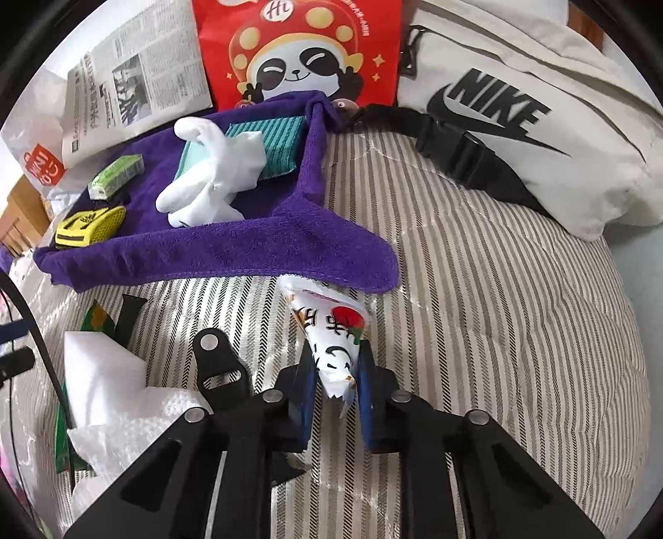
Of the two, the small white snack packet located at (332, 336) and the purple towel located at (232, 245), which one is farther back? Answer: the purple towel
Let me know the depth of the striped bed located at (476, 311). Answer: 135 millimeters
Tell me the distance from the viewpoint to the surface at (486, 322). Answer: 131 millimeters
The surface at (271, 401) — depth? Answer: 75 millimeters
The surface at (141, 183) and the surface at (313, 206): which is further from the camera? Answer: the surface at (141, 183)
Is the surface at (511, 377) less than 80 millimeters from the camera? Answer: no
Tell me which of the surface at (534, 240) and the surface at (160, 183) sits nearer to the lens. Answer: the surface at (534, 240)
